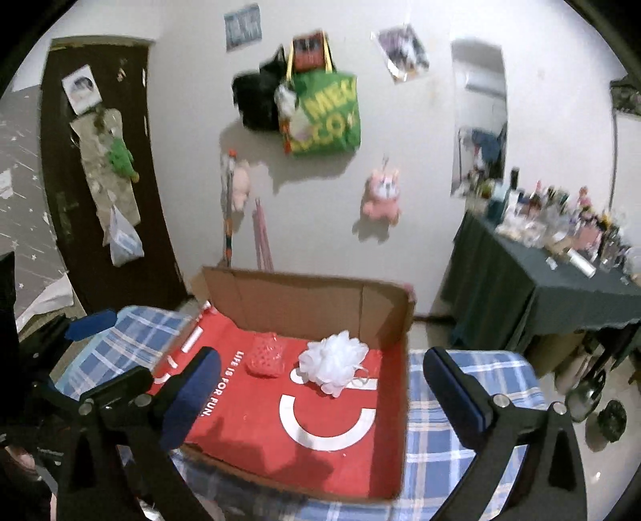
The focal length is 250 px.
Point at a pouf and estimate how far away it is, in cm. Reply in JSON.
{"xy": [334, 361], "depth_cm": 32.1}
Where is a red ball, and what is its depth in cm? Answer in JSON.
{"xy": [266, 357], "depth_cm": 34.2}
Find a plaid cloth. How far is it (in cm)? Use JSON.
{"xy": [432, 427], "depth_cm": 27.0}
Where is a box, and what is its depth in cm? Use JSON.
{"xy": [300, 305], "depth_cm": 39.2}
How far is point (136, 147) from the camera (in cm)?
102.2
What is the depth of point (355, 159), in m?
1.039
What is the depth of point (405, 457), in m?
0.187
